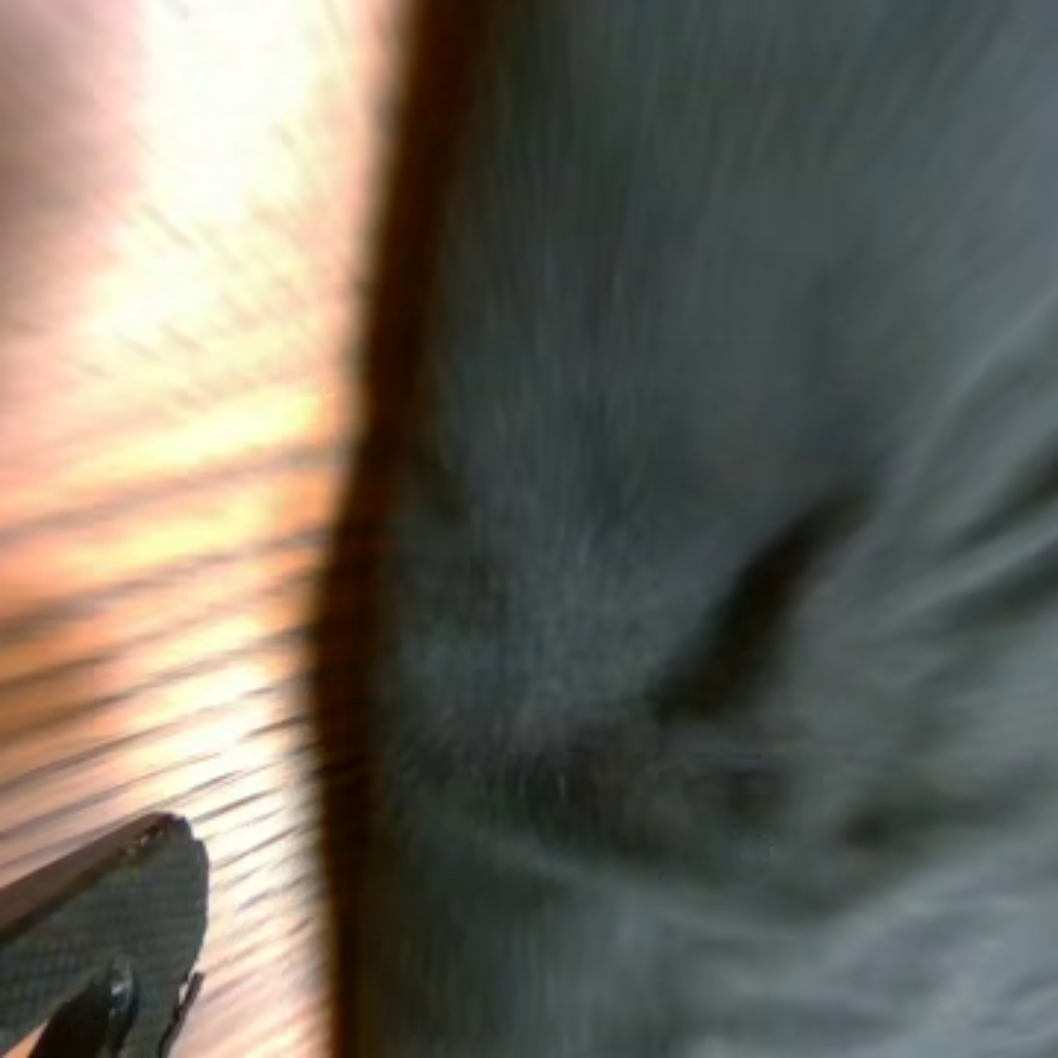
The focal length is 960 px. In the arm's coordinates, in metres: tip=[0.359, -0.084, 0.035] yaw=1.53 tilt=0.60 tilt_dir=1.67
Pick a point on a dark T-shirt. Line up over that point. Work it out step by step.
Dark T-shirt: at (974, 304)
Going straight down, the gripper lands at: (456, 664)
Error right in the picture ≈ 0.099 m
Error up in the picture ≈ 0.042 m
Picture right, in the arm's axes = (cos(yaw), sin(yaw)) = (cos(1.53), sin(1.53)) = (0.041, 0.999)
Picture up, in the arm's axes = (-sin(yaw), cos(yaw)) = (-0.999, 0.041)
Move = error right × picture right + error up × picture up = 0.099 × (0.041, 0.999) + 0.042 × (-0.999, 0.041) = (-0.038, 0.101) m
Goal = tip + move = (0.359, -0.084) + (-0.038, 0.101) = (0.321, 0.017) m
Length of the move = √((-0.038)² + 0.101²) = 0.108 m
Lined up already (within 0.02 m)? 0.108 ≥ 0.02, so no
